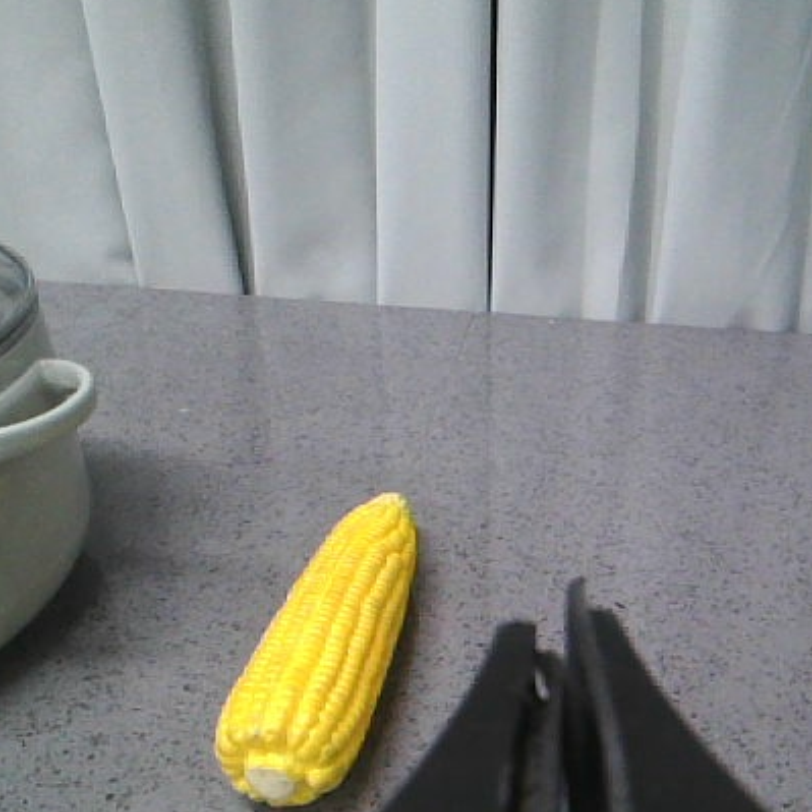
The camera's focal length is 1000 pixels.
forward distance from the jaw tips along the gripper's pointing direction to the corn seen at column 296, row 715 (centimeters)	19
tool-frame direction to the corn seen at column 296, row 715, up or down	down
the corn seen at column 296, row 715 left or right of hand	left
